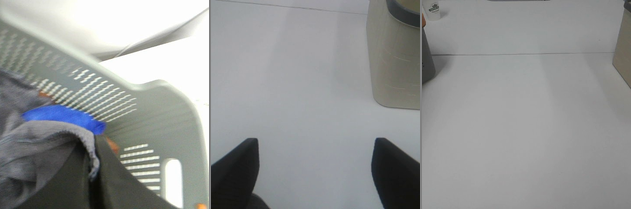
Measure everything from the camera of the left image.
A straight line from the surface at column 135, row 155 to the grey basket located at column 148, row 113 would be 0.079 metres long.
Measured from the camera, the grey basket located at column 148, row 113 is 0.327 metres away.
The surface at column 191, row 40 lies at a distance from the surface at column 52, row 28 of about 0.612 metres.
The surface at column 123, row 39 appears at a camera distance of 0.519 metres.
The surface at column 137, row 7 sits 0.413 metres from the camera.
